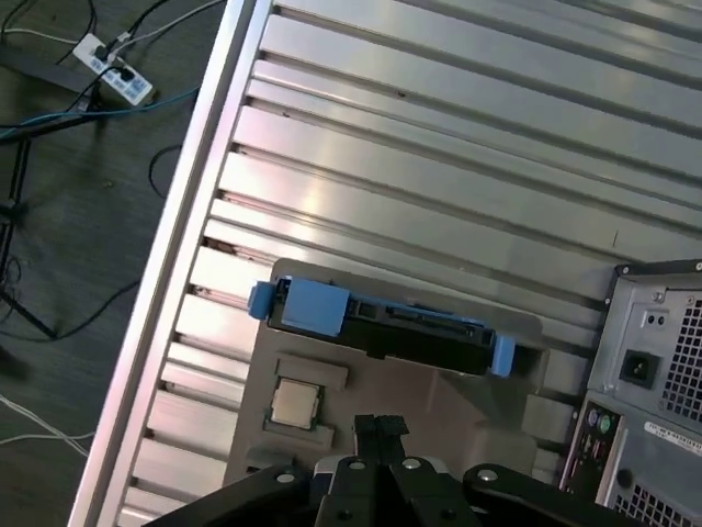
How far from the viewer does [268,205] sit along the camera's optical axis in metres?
0.356

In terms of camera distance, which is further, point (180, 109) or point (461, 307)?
point (180, 109)

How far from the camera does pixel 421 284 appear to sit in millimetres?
351

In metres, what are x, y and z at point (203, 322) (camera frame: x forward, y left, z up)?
(0.349, 0.116, -0.043)

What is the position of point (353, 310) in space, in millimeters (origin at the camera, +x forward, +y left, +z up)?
(195, -2, -19)

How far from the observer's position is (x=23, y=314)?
110.0cm

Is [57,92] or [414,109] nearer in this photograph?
[414,109]

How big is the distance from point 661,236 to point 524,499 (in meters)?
0.342

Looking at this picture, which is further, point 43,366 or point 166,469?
point 43,366

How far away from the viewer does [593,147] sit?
0.358 m

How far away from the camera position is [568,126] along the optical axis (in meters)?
0.357

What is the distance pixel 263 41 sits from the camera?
0.358 meters

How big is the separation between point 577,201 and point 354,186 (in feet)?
0.604

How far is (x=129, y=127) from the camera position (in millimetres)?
1194

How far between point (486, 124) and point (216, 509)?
13.63 inches

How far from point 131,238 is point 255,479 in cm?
122.6

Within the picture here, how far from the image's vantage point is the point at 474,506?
110 millimetres

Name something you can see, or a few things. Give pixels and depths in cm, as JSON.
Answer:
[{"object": "disk", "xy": [378, 321], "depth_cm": 19.5}, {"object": "processor chip", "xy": [293, 403], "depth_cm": 32.9}, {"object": "ribbed metal table", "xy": [439, 144], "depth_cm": 35.6}]
